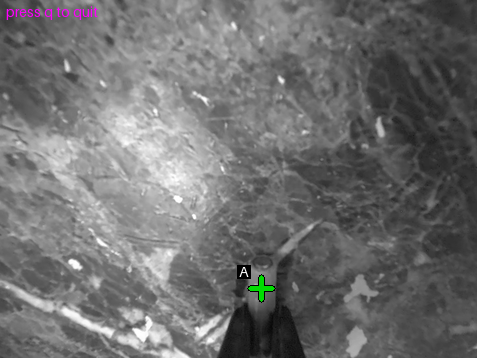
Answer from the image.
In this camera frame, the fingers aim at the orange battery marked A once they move up.
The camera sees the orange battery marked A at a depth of 9 cm.
